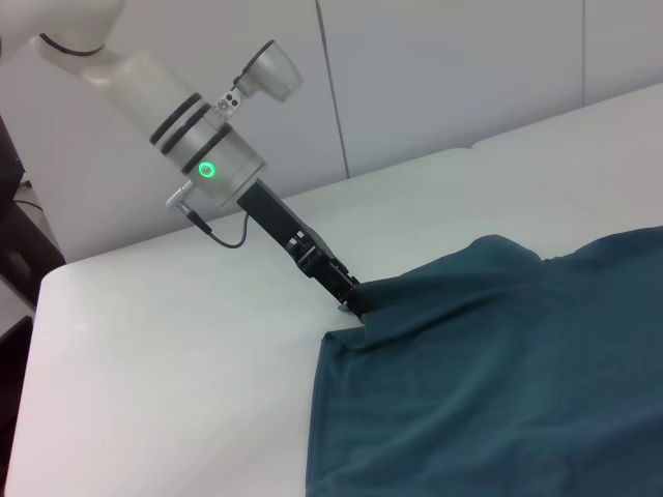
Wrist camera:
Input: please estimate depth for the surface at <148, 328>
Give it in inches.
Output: 24.6 inches.
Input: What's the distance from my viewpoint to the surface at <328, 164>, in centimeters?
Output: 84.8 centimeters, roughly.
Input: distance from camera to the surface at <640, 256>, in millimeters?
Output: Around 568 millimeters.
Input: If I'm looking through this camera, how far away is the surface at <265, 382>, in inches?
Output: I'd estimate 20.4 inches.
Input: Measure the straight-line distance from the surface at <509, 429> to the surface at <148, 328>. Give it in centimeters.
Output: Somewhere around 36.5 centimeters.
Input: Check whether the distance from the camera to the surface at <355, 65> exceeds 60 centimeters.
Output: yes
